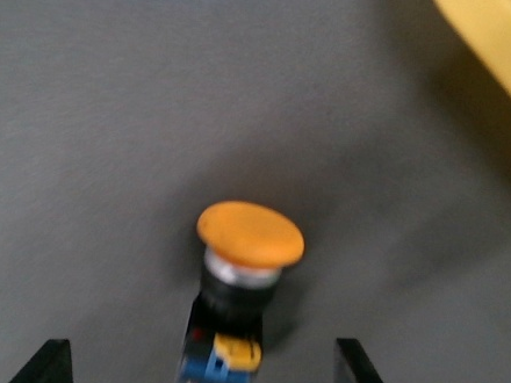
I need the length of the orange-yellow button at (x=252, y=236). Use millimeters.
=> 39 mm
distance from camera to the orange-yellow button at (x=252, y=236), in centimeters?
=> 15.8 cm
